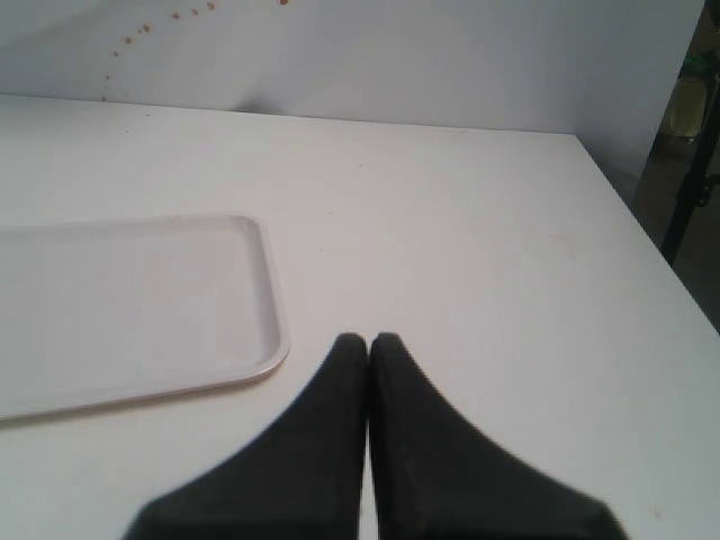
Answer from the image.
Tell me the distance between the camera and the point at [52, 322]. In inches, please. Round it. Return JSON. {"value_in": 15}
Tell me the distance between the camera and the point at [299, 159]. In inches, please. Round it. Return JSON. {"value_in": 24}
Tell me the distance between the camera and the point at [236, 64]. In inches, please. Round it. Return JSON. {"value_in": 26}
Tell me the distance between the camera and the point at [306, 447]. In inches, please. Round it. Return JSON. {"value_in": 3}
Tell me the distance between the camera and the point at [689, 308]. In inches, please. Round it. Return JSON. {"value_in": 17}
